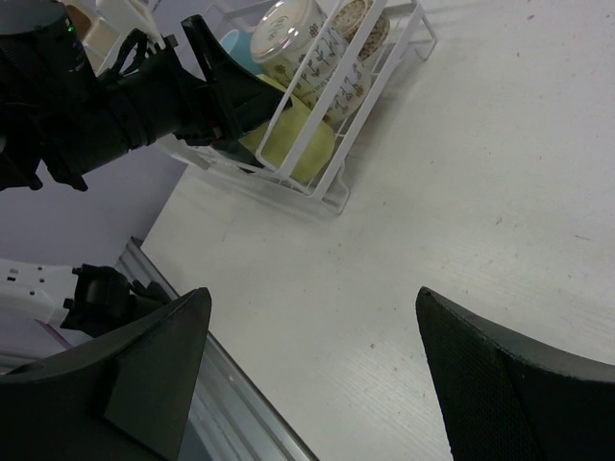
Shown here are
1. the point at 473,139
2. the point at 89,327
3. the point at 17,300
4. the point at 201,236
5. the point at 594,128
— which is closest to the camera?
the point at 594,128

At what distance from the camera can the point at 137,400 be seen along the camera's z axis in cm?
8.4

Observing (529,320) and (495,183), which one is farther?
(495,183)

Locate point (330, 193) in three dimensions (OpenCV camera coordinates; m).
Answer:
(0.019, -0.054, 0.475)

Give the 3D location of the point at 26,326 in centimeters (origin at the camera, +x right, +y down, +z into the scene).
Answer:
(-56.3, 17.5, 72.8)

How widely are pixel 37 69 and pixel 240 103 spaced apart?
0.151 m

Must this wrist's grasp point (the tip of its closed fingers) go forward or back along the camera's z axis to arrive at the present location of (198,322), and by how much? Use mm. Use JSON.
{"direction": "back", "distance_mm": 22}

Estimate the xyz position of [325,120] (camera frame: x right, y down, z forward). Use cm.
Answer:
(1.1, -13.2, 43.0)

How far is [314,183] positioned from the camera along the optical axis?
1.528 ft

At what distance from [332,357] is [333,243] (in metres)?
0.129

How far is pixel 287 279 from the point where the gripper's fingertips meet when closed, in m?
0.320

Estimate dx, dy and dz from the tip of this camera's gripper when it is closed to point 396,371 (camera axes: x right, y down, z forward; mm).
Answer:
(73, 101, 184)

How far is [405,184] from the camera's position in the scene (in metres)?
0.407

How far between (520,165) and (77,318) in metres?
0.525

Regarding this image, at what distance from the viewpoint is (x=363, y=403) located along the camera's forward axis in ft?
1.119

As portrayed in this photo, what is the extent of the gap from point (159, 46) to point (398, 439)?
37.6 cm

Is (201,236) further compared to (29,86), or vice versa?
(201,236)

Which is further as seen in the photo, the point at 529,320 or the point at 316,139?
the point at 316,139

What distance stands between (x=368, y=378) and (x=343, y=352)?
0.038m

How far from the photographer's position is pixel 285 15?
0.380 meters

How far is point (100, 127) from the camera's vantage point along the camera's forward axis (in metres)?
0.285

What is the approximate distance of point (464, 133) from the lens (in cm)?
38.5

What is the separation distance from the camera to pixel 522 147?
339mm

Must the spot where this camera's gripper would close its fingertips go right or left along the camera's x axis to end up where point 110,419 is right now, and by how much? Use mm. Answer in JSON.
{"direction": "left", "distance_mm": 38}

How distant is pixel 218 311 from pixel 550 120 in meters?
0.448

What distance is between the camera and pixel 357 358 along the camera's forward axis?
1.190 feet

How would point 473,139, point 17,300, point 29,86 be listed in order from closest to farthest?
1. point 29,86
2. point 473,139
3. point 17,300
